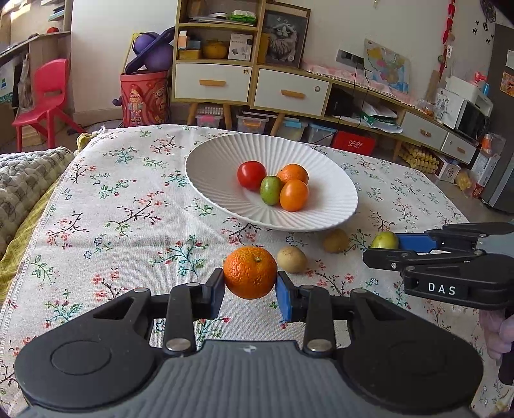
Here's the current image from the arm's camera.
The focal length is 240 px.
Let me know whether the red tomato at (x=250, y=171) exceeds 0.66 inches in width. Write 1 for yes and 0 for no.
Answer:
1
Let me know whether the green fruit at (x=272, y=185) exceeds 0.4 inches in width. Write 1 for yes and 0 for no.
Answer:
1
Let me know whether the orange at (x=250, y=267) exceeds 2 inches in width. Write 1 for yes and 0 for no.
Answer:
0
